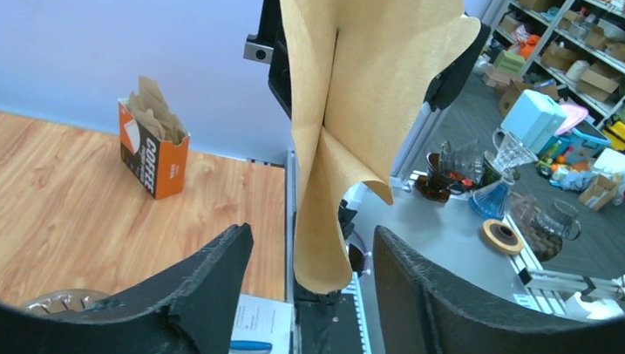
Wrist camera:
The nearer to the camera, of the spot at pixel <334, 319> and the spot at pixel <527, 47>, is the spot at pixel <334, 319>.
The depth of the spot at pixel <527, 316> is 65 mm.
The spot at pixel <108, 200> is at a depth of 640 mm.
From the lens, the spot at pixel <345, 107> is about 153 mm away.
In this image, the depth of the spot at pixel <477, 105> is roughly 4094 mm.
